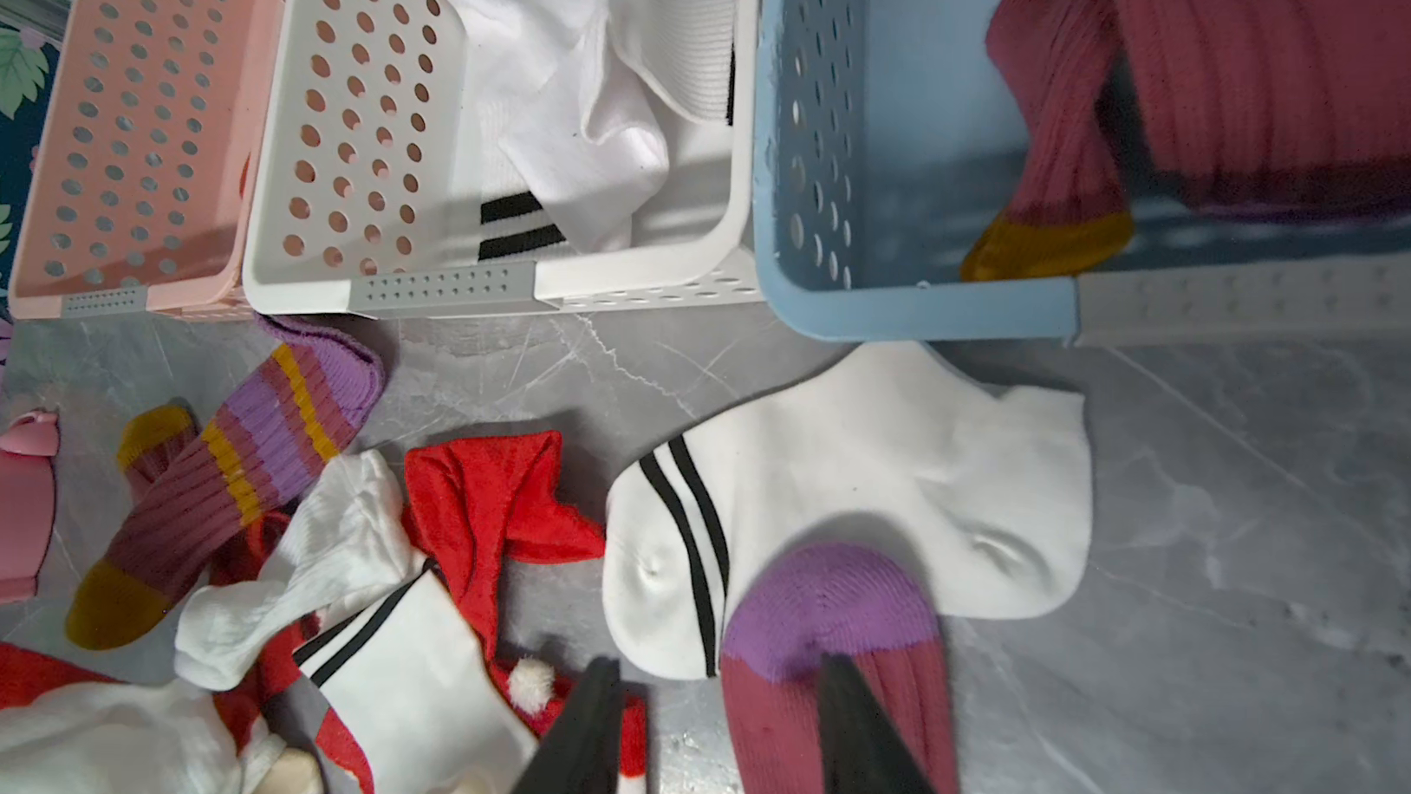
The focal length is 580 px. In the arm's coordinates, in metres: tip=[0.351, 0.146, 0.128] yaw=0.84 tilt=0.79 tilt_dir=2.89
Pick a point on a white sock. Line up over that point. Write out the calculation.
White sock: pixel (887, 458)
Spot straight below the gripper: (837, 599)
Offset right in the picture ≈ 0.014 m
Offset up in the picture ≈ 0.041 m
Picture right, in the arm's axes = (cos(yaw), sin(yaw)) = (cos(0.84), sin(0.84)) = (0.667, 0.745)
Picture up, in the arm's axes = (-sin(yaw), cos(yaw)) = (-0.745, 0.667)
Move = offset right × picture right + offset up × picture up = 0.014 × (0.667, 0.745) + 0.041 × (-0.745, 0.667) = (-0.021, 0.038) m
New position = tip + move = (0.351, 0.146) + (-0.021, 0.038) = (0.330, 0.184) m
Length of the move = √((-0.021)² + 0.038²) = 0.043 m
Already lined up (within 0.02 m)? 0.043 ≥ 0.02, so no
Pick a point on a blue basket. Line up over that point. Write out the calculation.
Blue basket: pixel (893, 136)
Spot straight below the gripper: (837, 599)
Offset right in the picture ≈ 0.024 m
Offset up in the picture ≈ 0.149 m
Picture right, in the arm's axes = (cos(yaw), sin(yaw)) = (cos(0.84), sin(0.84)) = (0.667, 0.745)
Picture up, in the arm's axes = (-sin(yaw), cos(yaw)) = (-0.745, 0.667)
Move = offset right × picture right + offset up × picture up = 0.024 × (0.667, 0.745) + 0.149 × (-0.745, 0.667) = (-0.095, 0.117) m
New position = tip + move = (0.351, 0.146) + (-0.095, 0.117) = (0.256, 0.263) m
Length of the move = √((-0.095)² + 0.117²) = 0.151 m
Already lined up (within 0.02 m)? 0.151 ≥ 0.02, so no
